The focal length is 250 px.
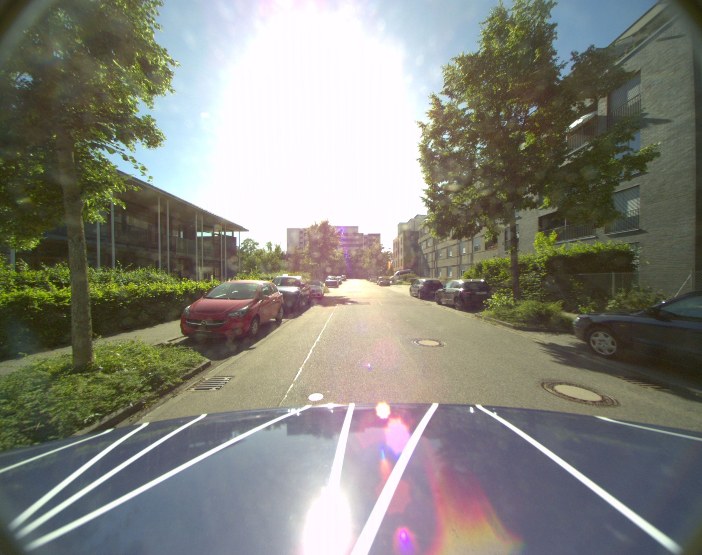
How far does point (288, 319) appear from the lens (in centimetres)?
989

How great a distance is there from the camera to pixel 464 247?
33.8 meters

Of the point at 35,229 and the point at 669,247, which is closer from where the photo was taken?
the point at 35,229

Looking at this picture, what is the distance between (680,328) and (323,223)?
23535 millimetres

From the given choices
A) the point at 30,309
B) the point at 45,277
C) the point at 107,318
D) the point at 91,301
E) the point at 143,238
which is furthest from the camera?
the point at 143,238

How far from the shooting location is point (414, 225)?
6312cm

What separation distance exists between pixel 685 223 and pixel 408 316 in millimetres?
12813

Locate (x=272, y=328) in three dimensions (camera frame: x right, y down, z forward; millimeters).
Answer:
(-2695, 1615, 8293)

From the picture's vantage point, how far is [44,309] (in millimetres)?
5102

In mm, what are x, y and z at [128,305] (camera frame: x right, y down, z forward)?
(-6408, 714, 7064)

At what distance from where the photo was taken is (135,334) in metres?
7.09

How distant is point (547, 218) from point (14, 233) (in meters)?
25.7

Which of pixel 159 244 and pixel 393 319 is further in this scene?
pixel 159 244

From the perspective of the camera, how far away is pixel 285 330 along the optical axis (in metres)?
8.13

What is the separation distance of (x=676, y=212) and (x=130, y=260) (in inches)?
1350

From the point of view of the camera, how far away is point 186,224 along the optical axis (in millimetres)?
23045

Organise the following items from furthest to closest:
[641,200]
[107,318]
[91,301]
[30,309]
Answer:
[641,200]
[107,318]
[91,301]
[30,309]

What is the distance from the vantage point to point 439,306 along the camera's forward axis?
45.0ft

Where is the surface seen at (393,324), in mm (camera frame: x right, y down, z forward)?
(1438, 1540, 8641)

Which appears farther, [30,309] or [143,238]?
[143,238]

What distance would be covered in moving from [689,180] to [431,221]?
449 inches

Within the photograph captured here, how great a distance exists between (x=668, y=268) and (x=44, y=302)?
22.0 m

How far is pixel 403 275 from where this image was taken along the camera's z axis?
5341 centimetres
